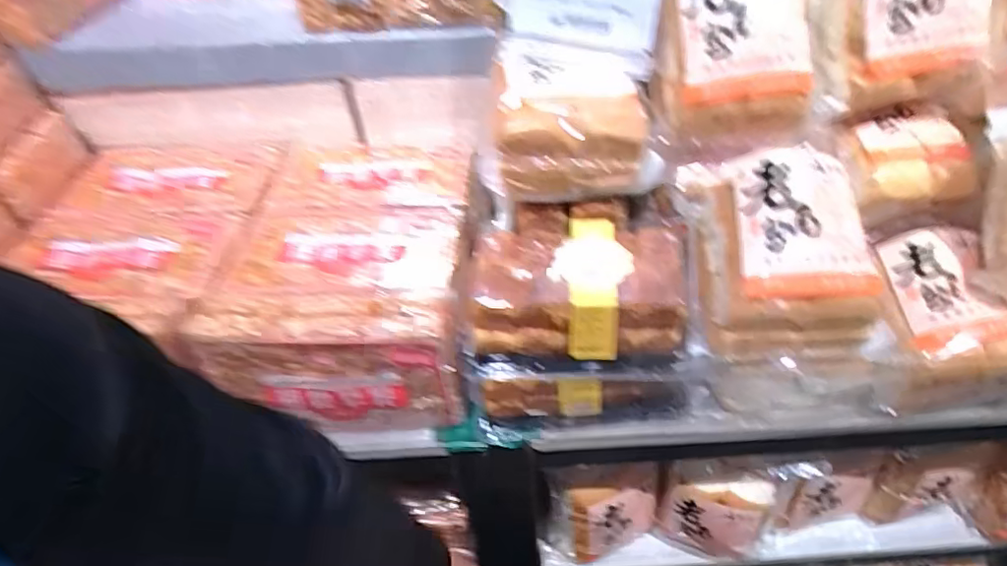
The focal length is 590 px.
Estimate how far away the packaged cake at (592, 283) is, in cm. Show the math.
Edge pixels: (471, 284), (686, 284)
Real size ≈ 20.7 cm
Size in pixels = 686 − 471 = 215 px
Depth = focal length × real size ÷ size in pixels = 590 × 20.7 ÷ 215 = 56.8 cm
